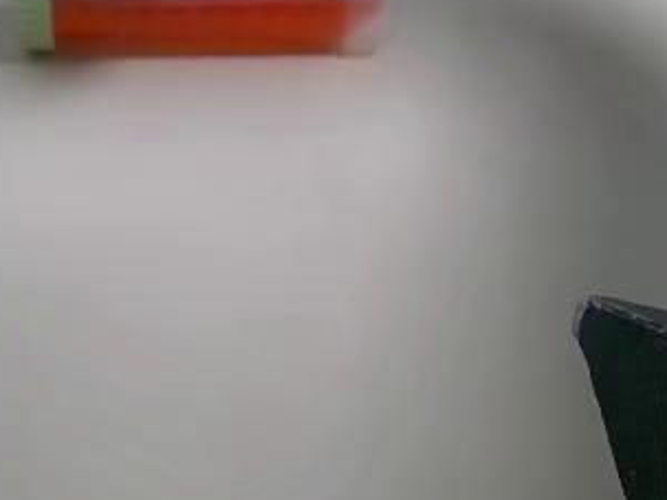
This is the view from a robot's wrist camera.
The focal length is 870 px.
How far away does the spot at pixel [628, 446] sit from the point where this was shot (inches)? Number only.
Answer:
3.8
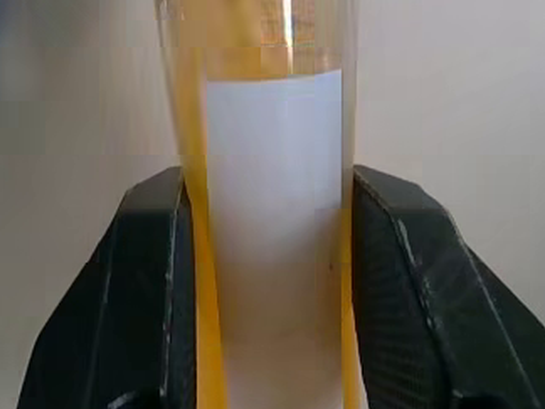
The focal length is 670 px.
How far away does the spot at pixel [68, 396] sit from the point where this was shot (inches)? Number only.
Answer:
2.4
